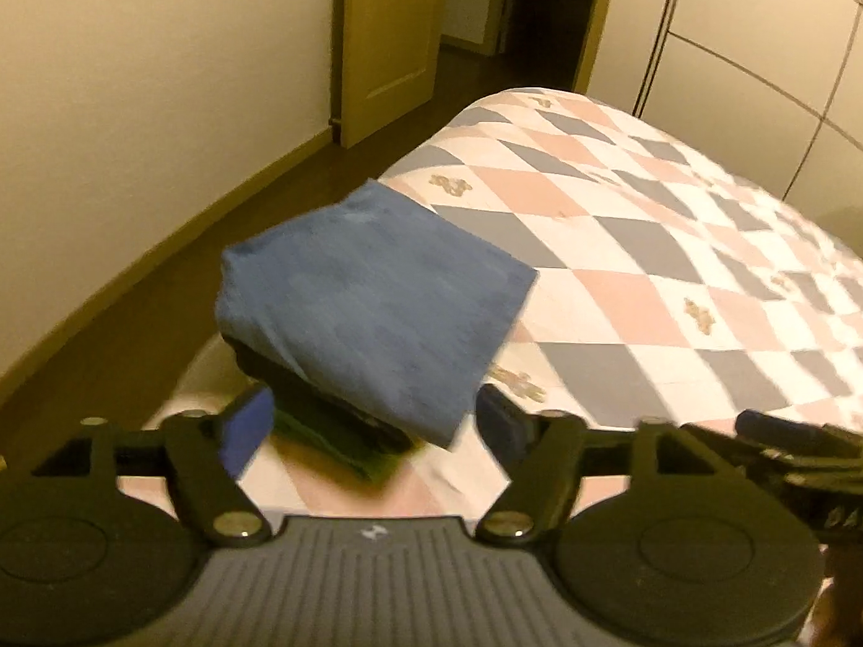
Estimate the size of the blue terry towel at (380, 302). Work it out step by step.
True span ≈ 26.4 cm
Opposite edges: (258, 235), (489, 363)
Span in the image = √((489 − 258)² + (363 − 235)²) = 264 px
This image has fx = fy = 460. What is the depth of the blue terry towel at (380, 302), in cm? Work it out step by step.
Depth = focal length × true span ÷ span in the image = 460 × 26.4 ÷ 264 = 46.0 cm
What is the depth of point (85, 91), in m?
0.96
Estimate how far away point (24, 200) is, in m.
0.93
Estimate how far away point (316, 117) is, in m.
1.91
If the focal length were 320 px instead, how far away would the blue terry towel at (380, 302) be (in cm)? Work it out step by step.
Depth = focal length × true span ÷ span in the image = 320 × 26.4 ÷ 264 = 32.0 cm
